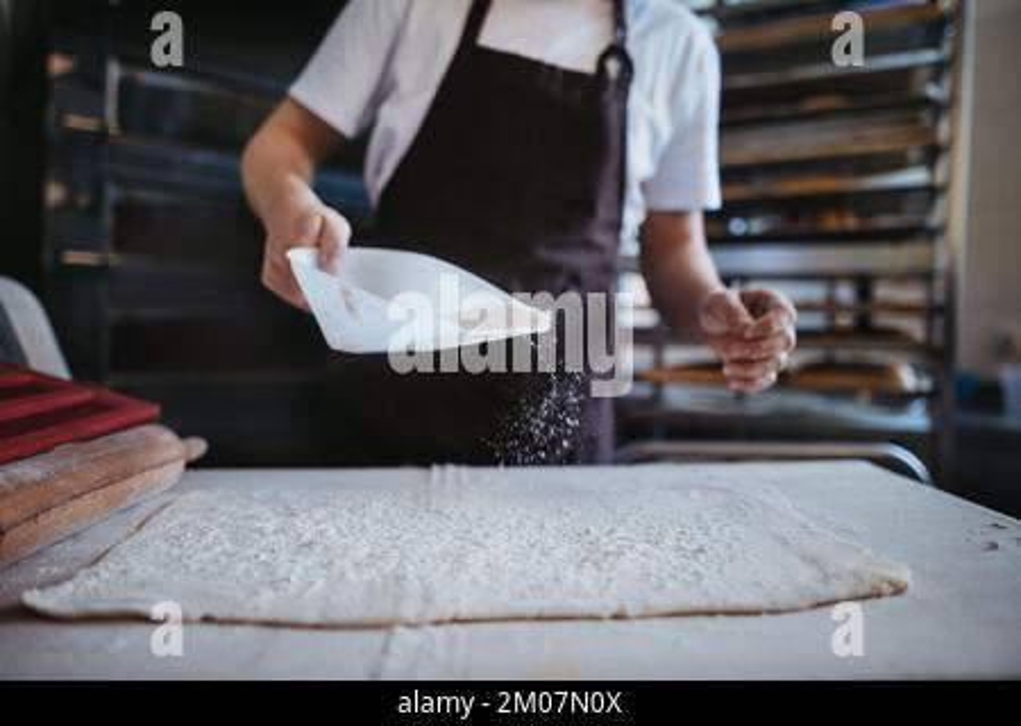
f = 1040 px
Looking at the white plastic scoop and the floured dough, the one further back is the white plastic scoop.
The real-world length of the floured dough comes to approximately 682 mm.
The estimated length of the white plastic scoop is 239 mm.
